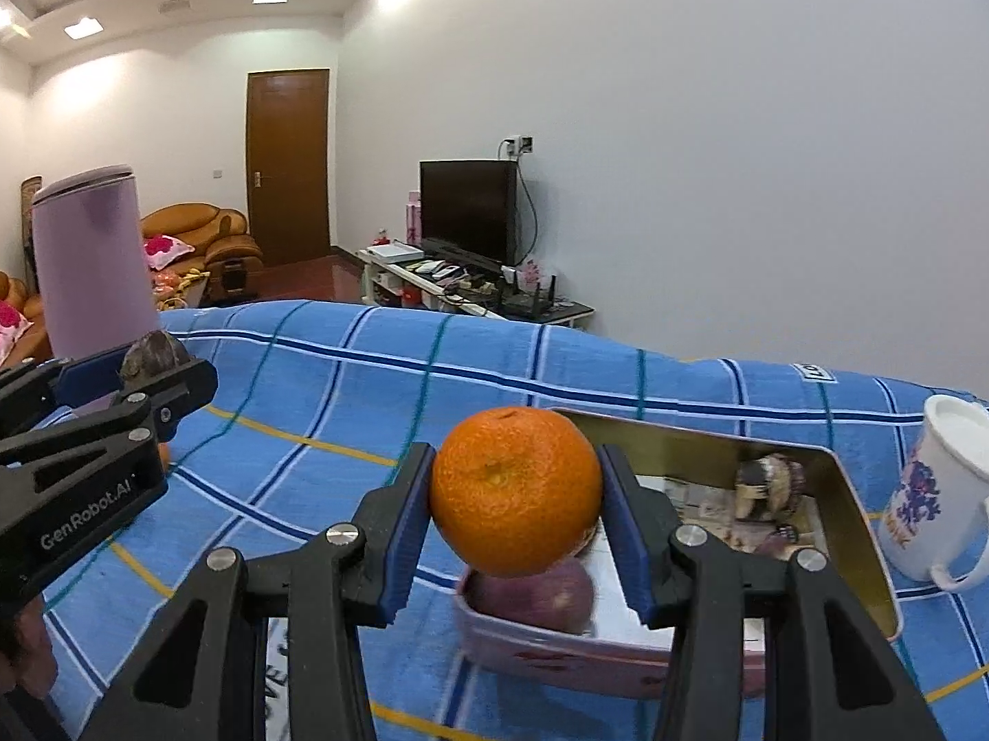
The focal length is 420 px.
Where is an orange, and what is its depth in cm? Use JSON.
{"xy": [517, 480], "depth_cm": 9.5}
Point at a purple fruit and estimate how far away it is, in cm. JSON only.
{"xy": [555, 598], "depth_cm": 13.4}
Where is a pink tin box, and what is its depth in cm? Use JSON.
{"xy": [628, 660], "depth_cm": 11.8}
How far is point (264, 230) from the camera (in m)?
3.652
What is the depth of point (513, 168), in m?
1.608
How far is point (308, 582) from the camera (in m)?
0.060
